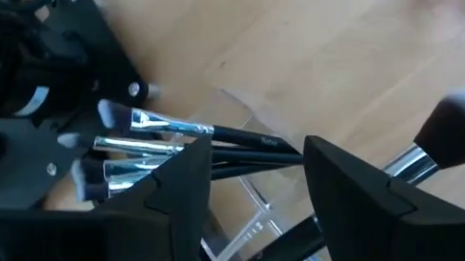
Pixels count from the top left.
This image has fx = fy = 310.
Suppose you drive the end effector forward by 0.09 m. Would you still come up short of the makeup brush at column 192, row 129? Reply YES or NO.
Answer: NO.
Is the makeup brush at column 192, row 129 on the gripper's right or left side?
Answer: left
